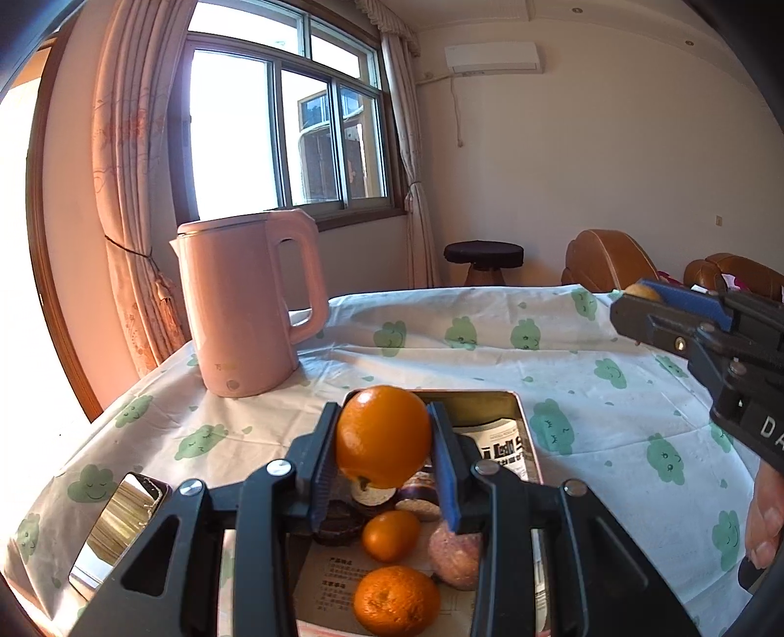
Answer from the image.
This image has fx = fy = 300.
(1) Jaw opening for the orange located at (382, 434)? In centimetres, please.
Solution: 3.3 cm
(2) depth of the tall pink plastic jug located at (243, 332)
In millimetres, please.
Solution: 320 mm
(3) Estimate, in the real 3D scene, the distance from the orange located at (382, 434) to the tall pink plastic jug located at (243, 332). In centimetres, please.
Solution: 28.0 cm
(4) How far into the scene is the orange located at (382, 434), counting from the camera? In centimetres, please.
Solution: 9.4 cm
